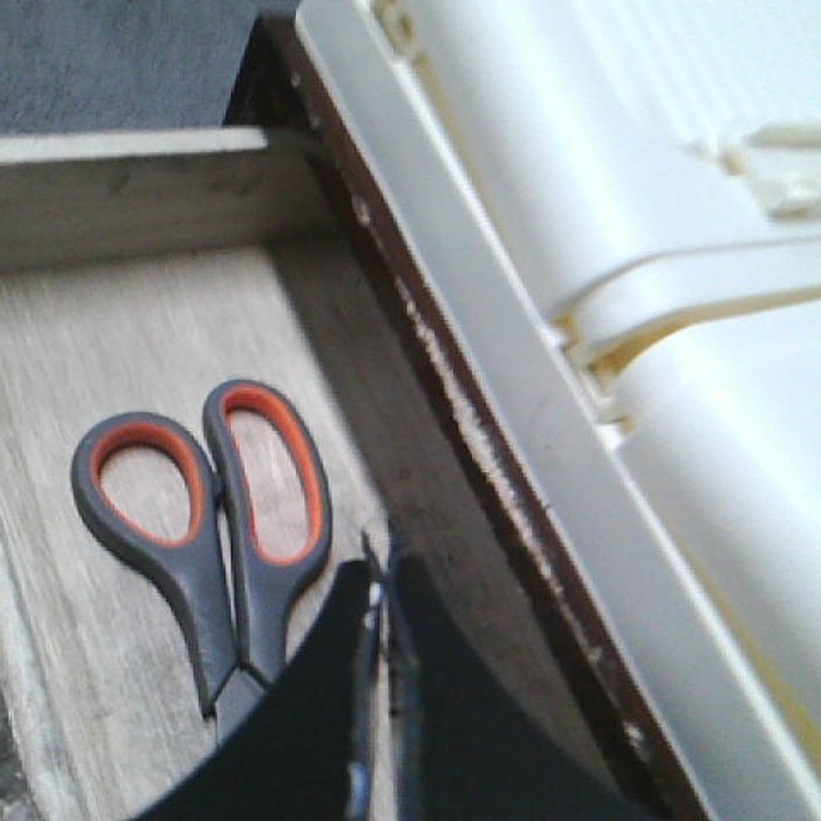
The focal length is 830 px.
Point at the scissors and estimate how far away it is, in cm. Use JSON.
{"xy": [236, 654], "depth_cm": 23.5}
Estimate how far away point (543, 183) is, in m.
0.191
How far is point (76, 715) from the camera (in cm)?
21.7
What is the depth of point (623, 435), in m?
0.184
